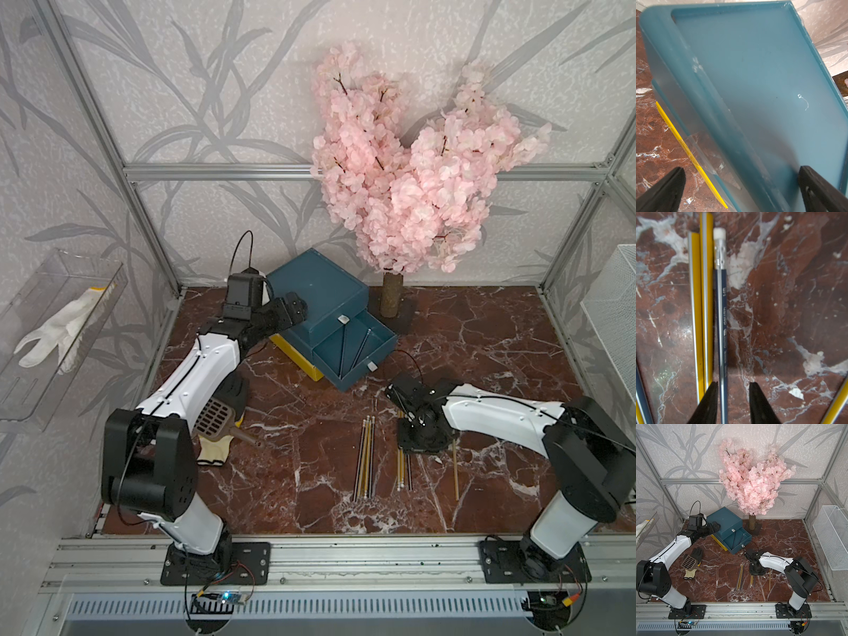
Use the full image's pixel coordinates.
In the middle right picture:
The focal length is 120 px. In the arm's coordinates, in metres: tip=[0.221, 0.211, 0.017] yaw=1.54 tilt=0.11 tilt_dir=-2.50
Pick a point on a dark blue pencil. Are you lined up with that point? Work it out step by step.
Dark blue pencil: at (723, 331)
Going straight down, the gripper lands at: (735, 373)
Gap right in the image ≈ -0.008 m
Gap up in the image ≈ 0.043 m
Image right, in the arm's axes = (cos(yaw), sin(yaw)) = (cos(1.54), sin(1.54)) = (0.031, 1.000)
Image up, in the arm's axes = (-sin(yaw), cos(yaw)) = (-1.000, 0.031)
Move = gap right × image right + gap up × image up = -0.008 × (0.031, 1.000) + 0.043 × (-1.000, 0.031) = (-0.043, -0.007) m
New position = tip + move = (0.221, 0.211) + (-0.043, -0.007) = (0.178, 0.204) m
Distance to move = √((-0.043)² + (-0.007)²) = 0.044 m
Lined up (within 0.02 m)? 0.044 ≥ 0.02, so no
